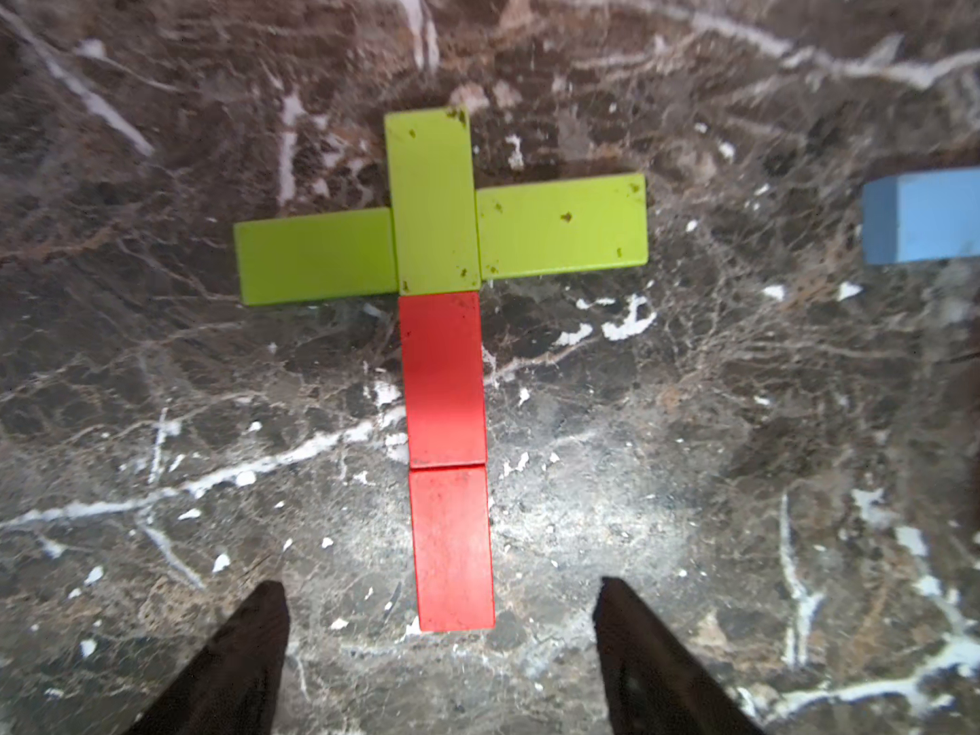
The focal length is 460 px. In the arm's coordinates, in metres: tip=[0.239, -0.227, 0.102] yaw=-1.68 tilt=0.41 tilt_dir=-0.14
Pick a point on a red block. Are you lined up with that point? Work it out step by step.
Red block: at (447, 493)
Where the gripper would land: (436, 474)
Offset right in the picture ~ 0.005 m
Offset up in the picture ~ -0.007 m
Picture right, in the arm's axes = (cos(yaw), sin(yaw)) = (cos(-1.68), sin(-1.68)) = (-0.109, -0.994)
Picture up, in the arm's axes = (-sin(yaw), cos(yaw)) = (0.994, -0.109)
Move = offset right * picture right + offset up * picture up = 0.005 * (-0.109, -0.994) + (-0.007) * (0.994, -0.109) = (-0.008, -0.004) m
Goal = tip + move = (0.239, -0.227) + (-0.008, -0.004) = (0.231, -0.231) m
Length of the move = sqrt((-0.008)**2 + (-0.004)**2) = 0.009 m
Lined up (within 0.02 m)? 0.009 < 0.02, so yes
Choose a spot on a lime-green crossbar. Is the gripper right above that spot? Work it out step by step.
Lime-green crossbar: at (556, 227)
Where the gripper would land: (436, 474)
Offset right in the picture ~ 0.043 m
Offset up in the picture ~ 0.085 m
Picture right, in the arm's axes = (cos(yaw), sin(yaw)) = (cos(-1.68), sin(-1.68)) = (-0.109, -0.994)
Picture up, in the arm's axes = (-sin(yaw), cos(yaw)) = (0.994, -0.109)
Move = offset right * picture right + offset up * picture up = 0.043 * (-0.109, -0.994) + 0.085 * (0.994, -0.109) = (0.080, -0.052) m
Goal = tip + move = (0.239, -0.227) + (0.080, -0.052) = (0.319, -0.279) m
Length of the move = sqrt(0.080**2 + (-0.052)**2) = 0.095 m
Lined up (within 0.02 m)? 0.095 >= 0.02, so no
